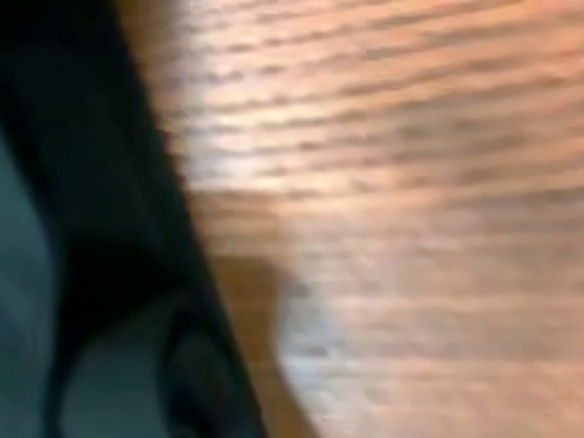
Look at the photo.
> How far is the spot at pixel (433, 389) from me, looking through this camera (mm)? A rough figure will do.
roughly 151 mm
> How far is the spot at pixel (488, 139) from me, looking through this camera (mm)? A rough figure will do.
roughly 127 mm
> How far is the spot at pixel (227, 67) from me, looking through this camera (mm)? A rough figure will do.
roughly 133 mm
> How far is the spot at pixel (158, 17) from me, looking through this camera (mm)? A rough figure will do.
roughly 133 mm
